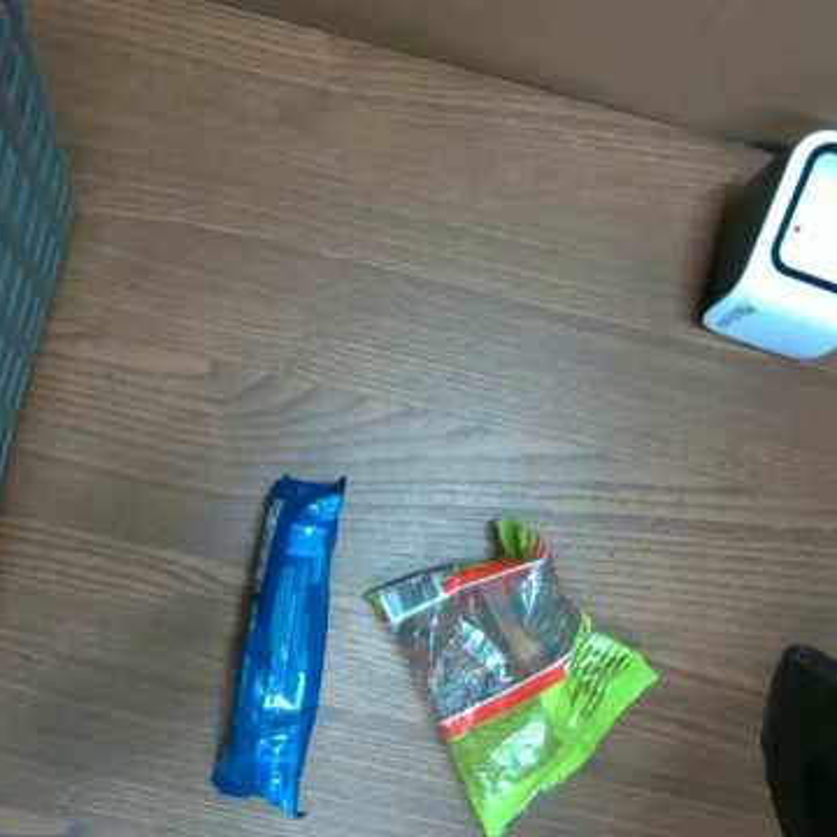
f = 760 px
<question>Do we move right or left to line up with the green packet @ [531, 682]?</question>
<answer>right</answer>
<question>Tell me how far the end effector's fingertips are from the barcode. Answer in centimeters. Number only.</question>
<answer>37.0</answer>
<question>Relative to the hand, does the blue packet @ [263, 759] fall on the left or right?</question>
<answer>left</answer>
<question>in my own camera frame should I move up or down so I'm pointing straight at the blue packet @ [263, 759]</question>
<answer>down</answer>
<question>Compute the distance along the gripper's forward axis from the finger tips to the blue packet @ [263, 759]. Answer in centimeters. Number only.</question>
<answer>22.2</answer>
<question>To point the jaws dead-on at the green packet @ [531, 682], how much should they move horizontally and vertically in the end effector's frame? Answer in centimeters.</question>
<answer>right 10.2, down 25.7</answer>
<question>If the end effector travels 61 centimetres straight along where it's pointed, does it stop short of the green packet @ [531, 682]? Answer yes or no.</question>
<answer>no</answer>
